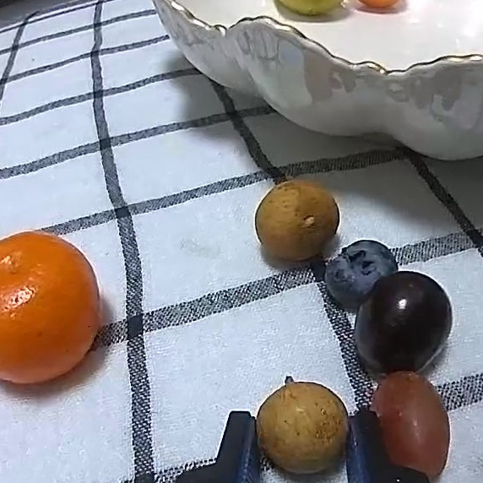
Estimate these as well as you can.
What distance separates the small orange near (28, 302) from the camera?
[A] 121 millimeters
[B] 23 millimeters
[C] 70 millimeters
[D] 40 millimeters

A

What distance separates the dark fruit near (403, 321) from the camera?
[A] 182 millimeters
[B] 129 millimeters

B

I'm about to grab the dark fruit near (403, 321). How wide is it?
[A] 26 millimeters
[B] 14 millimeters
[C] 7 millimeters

A

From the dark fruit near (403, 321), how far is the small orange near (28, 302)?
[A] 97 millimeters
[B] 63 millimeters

A

